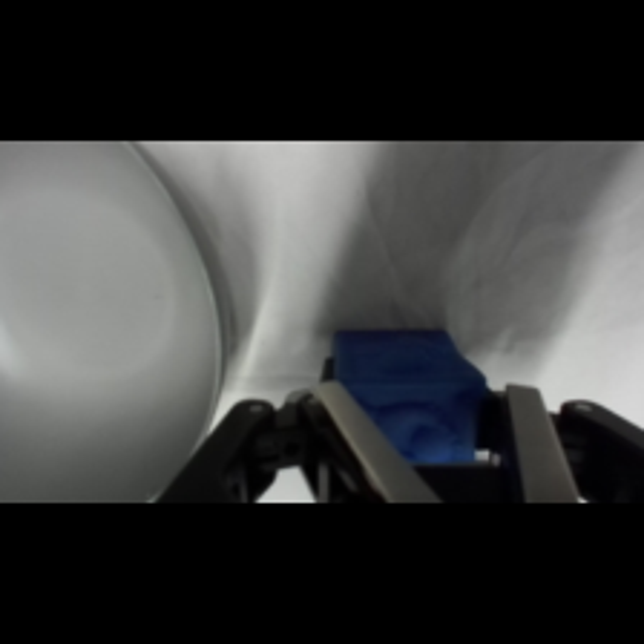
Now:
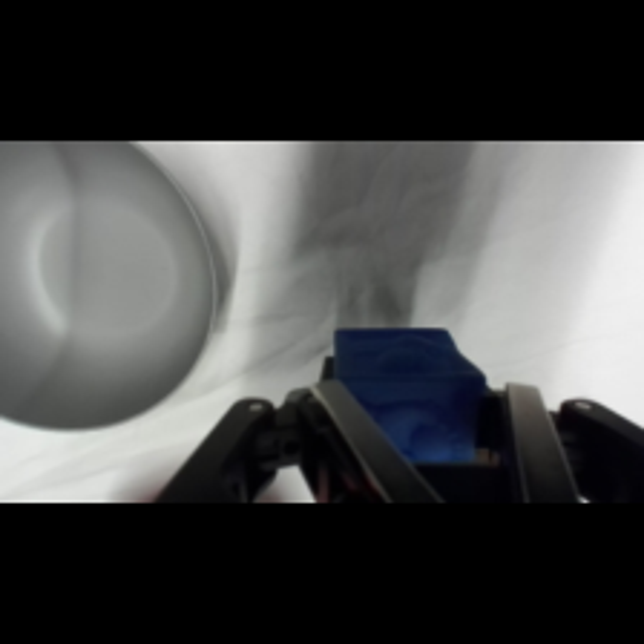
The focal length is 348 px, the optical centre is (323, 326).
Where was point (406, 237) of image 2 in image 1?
[513, 299]
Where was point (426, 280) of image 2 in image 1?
[529, 362]
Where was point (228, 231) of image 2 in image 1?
[253, 257]
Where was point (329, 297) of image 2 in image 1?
hidden
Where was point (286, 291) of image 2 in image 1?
[323, 351]
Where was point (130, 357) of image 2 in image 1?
[99, 412]
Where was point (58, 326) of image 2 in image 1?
[8, 355]
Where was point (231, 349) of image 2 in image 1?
hidden
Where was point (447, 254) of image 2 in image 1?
[567, 331]
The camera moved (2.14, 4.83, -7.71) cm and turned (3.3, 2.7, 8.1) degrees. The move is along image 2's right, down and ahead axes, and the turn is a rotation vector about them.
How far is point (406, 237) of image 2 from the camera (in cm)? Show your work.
Same point in image 1: (513, 299)
Lens distortion: small
Corrected for the turn = (513, 299) rotated by (-3.3, -2.7, -8.1) degrees = (487, 295)
Shift in x = 487 − 406 = 81 px
Pixels from centre = 487 − 323 = 164 px
Depth = (focal length × move right − pixels from centre × move ahead) ÷ shift = (348 × 2.14 − 164 × (-7.71)) ÷ 81 = (744.72 − (-1264.44)) ÷ 81 = 2009.16 ÷ 81 = 24.8 cm
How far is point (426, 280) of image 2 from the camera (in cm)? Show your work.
Same point in image 1: (529, 362)
Lens distortion: small
Corrected for the turn = (529, 362) rotated by (-3.3, -2.7, -8.1) degrees = (513, 353)
Shift in x = 513 − 426 = 87 px
Pixels from centre = 513 − 323 = 190 px
Depth = (focal length × move right − pixels from centre × move ahead) ÷ shift = (348 × 2.14 − 190 × (-7.71)) ÷ 87 = (744.72 − (-1464.9)) ÷ 87 = 2209.62 ÷ 87 = 25.4 cm
